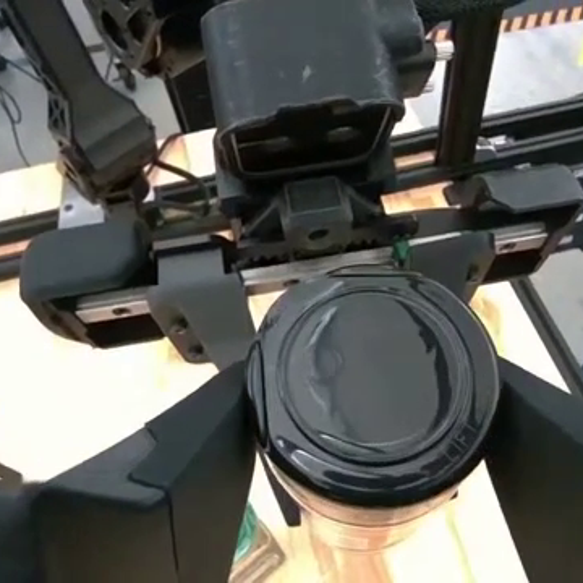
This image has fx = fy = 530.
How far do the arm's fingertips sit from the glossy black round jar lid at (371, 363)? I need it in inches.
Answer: 0.9
